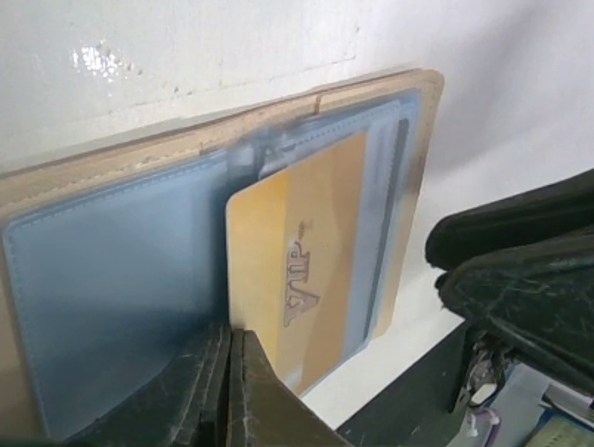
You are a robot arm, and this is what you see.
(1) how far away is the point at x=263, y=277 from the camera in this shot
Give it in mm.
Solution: 148 millimeters
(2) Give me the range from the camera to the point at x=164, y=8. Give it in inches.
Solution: 4.3 inches
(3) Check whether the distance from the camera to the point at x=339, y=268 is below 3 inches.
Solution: no
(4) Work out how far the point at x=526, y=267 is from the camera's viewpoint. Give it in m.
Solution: 0.142 meters
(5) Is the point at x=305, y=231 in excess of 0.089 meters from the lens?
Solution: yes
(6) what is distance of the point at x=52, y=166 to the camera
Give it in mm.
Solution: 102 millimeters
